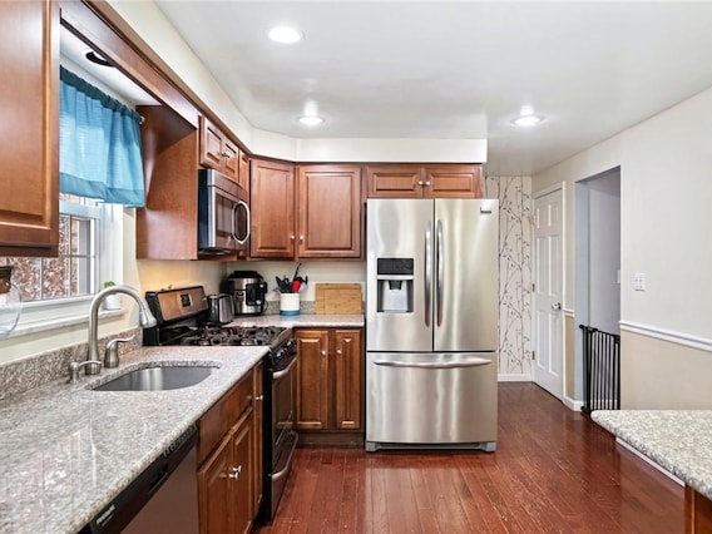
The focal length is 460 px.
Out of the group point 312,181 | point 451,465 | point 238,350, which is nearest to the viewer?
point 238,350

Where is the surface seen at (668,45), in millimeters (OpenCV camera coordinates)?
(1432, -1013, 2088)

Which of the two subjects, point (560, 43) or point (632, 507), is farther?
point (632, 507)

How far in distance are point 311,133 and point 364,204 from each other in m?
0.69

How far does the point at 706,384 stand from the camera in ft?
8.36

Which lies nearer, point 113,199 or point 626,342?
point 113,199

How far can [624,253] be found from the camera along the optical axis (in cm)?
340

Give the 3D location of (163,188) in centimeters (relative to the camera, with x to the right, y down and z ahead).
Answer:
(-99, -40, 236)

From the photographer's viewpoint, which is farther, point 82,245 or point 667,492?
point 667,492

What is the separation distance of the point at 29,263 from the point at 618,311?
14.6 ft

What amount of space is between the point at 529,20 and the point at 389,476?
259 cm

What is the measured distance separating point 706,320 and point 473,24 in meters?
2.08

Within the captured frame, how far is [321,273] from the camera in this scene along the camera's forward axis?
4.03 metres

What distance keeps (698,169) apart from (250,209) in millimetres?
2893

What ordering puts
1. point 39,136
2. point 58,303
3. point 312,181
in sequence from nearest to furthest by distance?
point 39,136
point 58,303
point 312,181

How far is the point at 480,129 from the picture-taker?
3.39 meters

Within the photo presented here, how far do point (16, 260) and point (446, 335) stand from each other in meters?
2.47

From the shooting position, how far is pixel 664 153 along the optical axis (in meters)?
2.94

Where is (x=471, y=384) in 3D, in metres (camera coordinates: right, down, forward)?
(0.82, 0.83, 3.23)

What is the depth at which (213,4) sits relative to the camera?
1.80 meters

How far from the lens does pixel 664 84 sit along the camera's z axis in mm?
2527

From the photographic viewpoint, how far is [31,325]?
1.59 m

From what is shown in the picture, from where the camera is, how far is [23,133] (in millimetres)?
1042
